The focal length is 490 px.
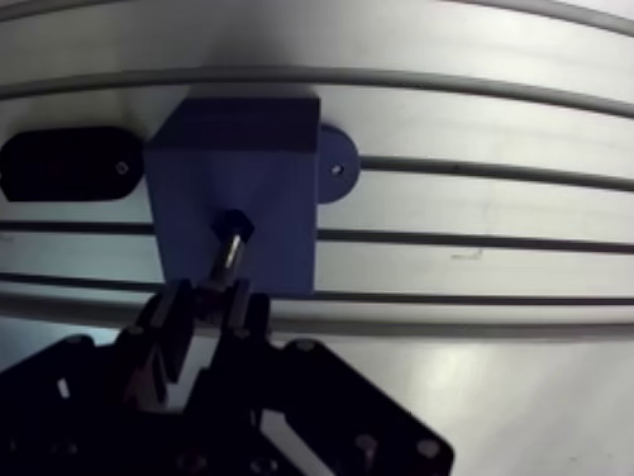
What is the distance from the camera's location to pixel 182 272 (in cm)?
22.9

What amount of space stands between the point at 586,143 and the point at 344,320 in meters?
0.203

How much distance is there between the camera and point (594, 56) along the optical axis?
0.739ft

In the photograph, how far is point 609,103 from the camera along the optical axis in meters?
0.245

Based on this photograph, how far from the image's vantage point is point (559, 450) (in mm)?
427

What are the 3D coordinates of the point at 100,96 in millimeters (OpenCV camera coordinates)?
(-123, -82, 250)

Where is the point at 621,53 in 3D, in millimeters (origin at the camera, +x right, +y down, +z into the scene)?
(175, -106, 222)

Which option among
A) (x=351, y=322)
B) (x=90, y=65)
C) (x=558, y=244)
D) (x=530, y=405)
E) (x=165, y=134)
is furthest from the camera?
(x=530, y=405)

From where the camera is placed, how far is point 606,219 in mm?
285

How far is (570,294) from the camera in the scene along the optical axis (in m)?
0.322

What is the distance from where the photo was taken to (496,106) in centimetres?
24.8

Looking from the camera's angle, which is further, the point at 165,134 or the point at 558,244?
the point at 558,244

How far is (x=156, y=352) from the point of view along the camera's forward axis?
0.128 m

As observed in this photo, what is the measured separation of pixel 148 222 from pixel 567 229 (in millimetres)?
274

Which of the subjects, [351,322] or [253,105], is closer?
[253,105]

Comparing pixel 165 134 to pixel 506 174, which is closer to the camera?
pixel 165 134

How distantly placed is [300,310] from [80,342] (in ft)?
0.733

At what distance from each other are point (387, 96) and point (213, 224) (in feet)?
0.375

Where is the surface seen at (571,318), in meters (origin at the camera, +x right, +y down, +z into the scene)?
(0.198, 0.061, 0.336)

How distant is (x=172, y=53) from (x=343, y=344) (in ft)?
0.742

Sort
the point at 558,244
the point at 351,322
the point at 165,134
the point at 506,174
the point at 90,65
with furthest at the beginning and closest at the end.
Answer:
the point at 351,322 → the point at 558,244 → the point at 506,174 → the point at 90,65 → the point at 165,134

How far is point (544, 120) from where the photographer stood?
250 mm

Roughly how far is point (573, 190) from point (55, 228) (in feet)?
1.143
